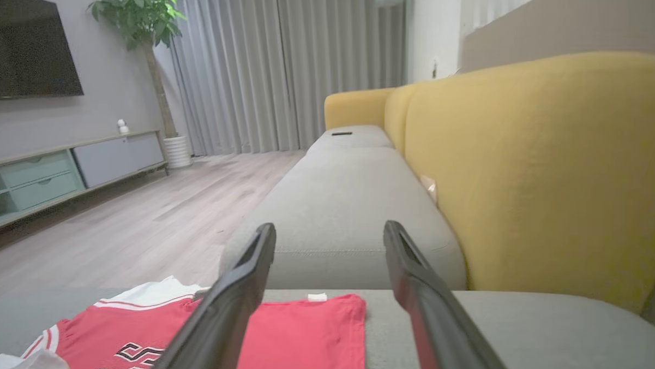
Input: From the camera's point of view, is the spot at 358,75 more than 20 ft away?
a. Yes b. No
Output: b
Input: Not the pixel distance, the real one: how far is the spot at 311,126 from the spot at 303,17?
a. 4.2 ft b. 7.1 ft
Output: a
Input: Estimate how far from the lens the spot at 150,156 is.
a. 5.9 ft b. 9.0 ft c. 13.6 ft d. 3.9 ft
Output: b
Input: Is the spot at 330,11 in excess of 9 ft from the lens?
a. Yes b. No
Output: a
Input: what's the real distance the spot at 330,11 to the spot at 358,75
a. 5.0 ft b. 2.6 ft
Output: b
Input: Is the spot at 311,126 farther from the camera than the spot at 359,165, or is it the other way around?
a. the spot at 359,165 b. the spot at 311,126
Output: b
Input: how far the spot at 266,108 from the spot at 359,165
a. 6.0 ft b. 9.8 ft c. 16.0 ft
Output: b
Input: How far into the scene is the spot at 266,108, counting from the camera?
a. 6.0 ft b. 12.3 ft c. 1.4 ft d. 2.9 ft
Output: b
